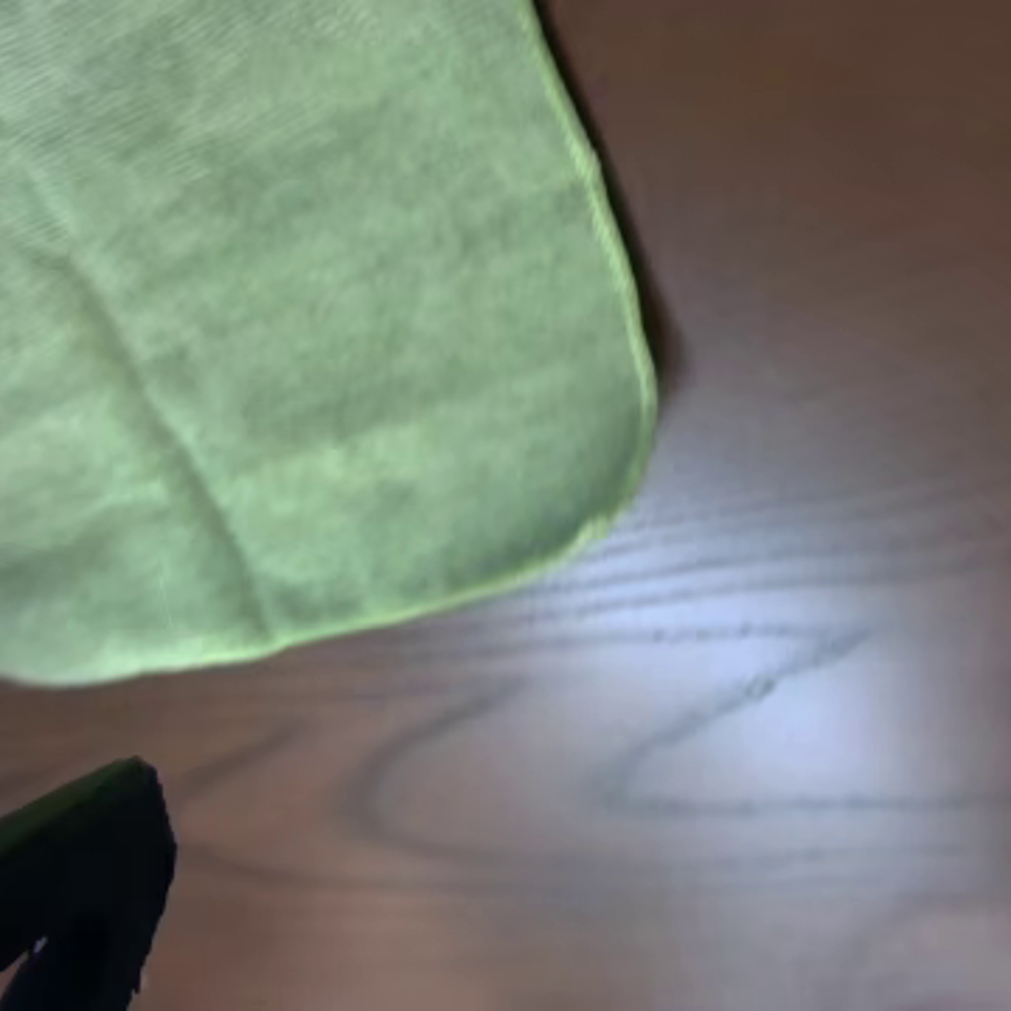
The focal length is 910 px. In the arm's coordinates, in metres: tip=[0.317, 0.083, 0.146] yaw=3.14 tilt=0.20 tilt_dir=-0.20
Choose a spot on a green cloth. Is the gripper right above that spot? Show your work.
Green cloth: pixel (178, 341)
Going straight down, the gripper lands at: (722, 408)
Offset right in the image ~ -0.159 m
Offset up in the image ~ 0.011 m
Image right, in the arm's axes = (cos(yaw), sin(yaw)) = (cos(3.14), sin(3.14)) = (-1.000, 0.002)
Image up, in the arm's axes = (-sin(yaw), cos(yaw)) = (-0.002, -1.000)
Move = offset right * image right + offset up * image up = -0.159 * (-1.000, 0.002) + 0.011 * (-0.002, -1.000) = (0.159, -0.011) m
New position = tip + move = (0.317, 0.083) + (0.159, -0.011) = (0.476, 0.072) m
Distance to move = sqrt(0.159**2 + (-0.011)**2) = 0.159 m
Lined up (within 0.02 m)? 0.159 >= 0.02, so no
